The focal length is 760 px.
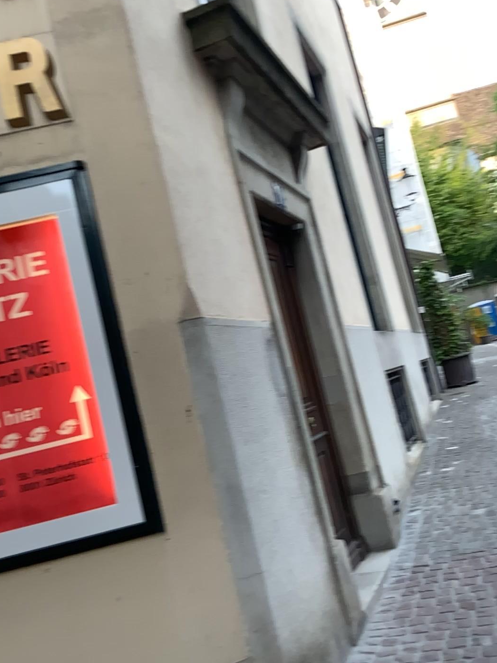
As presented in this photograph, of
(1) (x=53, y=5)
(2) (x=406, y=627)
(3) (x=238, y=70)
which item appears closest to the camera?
(1) (x=53, y=5)

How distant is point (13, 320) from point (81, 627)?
1171 millimetres

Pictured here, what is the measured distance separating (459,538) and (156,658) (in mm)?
2747

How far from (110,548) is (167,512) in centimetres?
24

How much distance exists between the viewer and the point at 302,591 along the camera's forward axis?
3.27 metres

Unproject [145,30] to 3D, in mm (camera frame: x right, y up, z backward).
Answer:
(-450, 1316, -3278)

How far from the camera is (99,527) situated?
110 inches

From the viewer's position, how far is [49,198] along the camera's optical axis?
9.51 ft

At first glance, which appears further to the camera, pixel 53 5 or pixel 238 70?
pixel 238 70

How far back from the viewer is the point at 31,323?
117 inches

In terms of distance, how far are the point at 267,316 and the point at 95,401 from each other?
125cm

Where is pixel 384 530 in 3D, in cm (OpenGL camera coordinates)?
(87, -127, -494)

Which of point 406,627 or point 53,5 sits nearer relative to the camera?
point 53,5

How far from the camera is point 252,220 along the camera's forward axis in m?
4.29

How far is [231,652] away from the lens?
9.23 feet

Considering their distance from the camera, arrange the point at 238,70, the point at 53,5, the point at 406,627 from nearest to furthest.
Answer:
the point at 53,5 < the point at 406,627 < the point at 238,70

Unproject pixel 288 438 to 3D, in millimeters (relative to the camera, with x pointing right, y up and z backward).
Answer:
(193, -515, -3720)

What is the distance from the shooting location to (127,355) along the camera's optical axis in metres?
2.89

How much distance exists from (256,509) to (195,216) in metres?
1.27

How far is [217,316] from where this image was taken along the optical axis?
327 centimetres

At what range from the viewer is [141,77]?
3060mm

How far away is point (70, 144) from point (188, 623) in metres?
1.87
